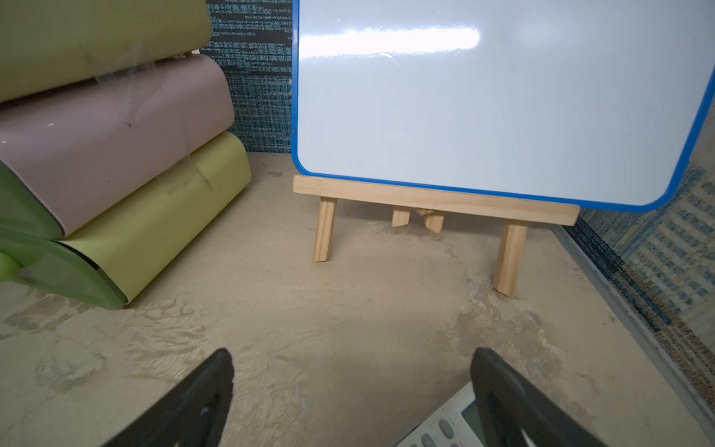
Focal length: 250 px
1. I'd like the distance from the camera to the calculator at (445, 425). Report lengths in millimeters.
The depth is 155mm.
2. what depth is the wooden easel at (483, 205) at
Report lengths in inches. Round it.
The wooden easel at (483, 205) sits about 8in away.
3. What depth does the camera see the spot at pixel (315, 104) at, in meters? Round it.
Roughly 0.21m.
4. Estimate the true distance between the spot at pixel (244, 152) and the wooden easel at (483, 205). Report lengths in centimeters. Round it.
approx 28cm
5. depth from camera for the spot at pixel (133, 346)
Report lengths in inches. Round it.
That's 8in.
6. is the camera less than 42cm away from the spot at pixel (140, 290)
yes
